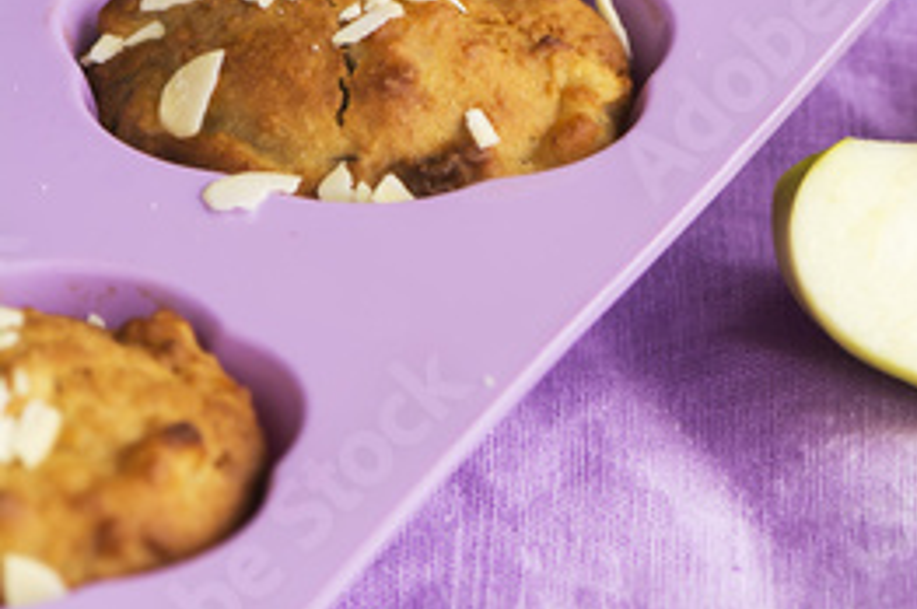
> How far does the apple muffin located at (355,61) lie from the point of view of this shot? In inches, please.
Approx. 17.4 in.
